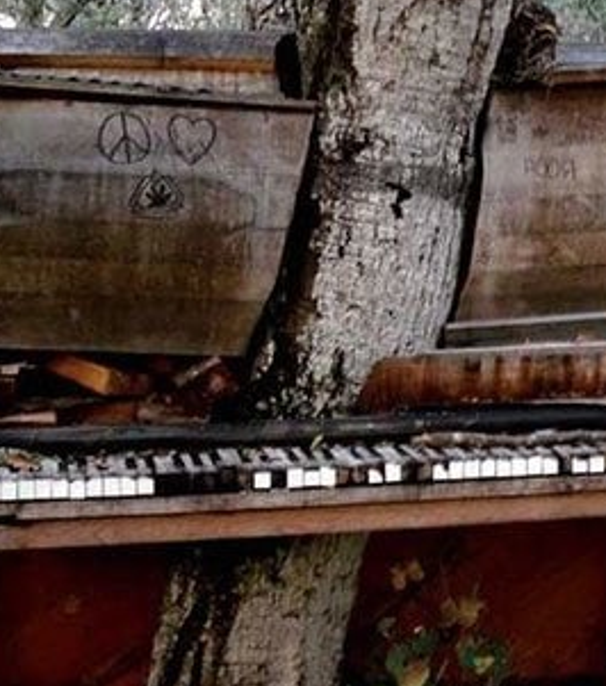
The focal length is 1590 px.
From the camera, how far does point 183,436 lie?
11.3 ft

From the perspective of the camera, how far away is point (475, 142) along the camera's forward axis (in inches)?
148

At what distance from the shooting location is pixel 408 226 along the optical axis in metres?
3.68

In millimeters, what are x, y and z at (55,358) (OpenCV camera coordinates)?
(-556, 36, 3603)

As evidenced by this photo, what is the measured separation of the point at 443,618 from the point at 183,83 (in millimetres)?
1552

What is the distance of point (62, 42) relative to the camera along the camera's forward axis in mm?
3648

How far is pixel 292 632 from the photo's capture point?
3.88 m

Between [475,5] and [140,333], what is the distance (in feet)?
3.44

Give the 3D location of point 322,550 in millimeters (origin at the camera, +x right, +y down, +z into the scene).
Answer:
(47, 499, 3826)

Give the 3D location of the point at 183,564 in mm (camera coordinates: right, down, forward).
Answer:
(-289, 534, 3850)

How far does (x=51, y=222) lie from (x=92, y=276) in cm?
15

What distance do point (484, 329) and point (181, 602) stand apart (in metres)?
0.99

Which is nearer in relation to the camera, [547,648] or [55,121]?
[55,121]

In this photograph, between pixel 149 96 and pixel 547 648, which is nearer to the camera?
pixel 149 96

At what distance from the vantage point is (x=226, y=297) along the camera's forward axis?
3.66 meters

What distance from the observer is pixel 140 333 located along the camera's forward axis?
3.62m

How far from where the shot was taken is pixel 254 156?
11.8 feet

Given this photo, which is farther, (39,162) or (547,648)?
(547,648)

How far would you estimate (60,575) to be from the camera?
13.2 feet

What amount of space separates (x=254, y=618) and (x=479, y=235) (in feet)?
3.52

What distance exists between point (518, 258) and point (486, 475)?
2.35 feet
